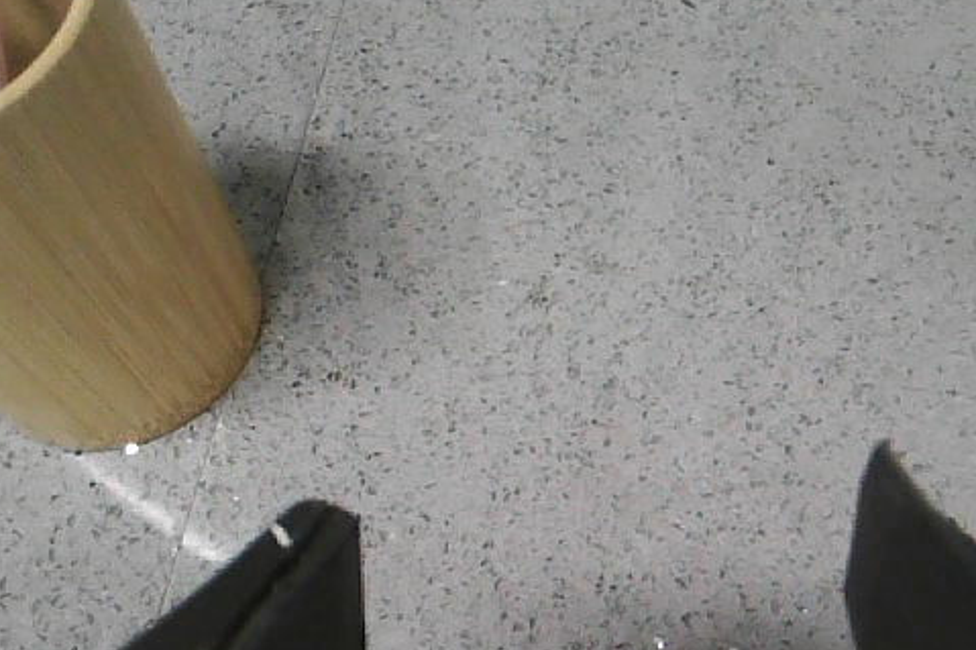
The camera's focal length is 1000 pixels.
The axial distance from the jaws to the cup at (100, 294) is 10.8 cm.
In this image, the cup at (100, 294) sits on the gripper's left.
